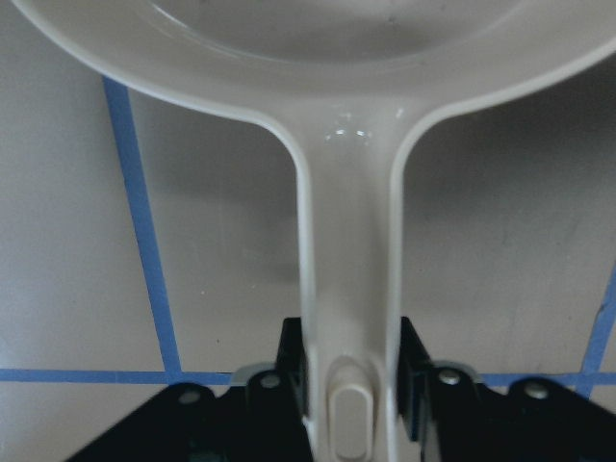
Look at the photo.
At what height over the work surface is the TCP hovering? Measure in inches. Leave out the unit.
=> 2.7
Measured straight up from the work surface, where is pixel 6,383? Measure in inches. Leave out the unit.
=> 0.0
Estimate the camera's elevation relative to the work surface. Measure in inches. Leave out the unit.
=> 7.7
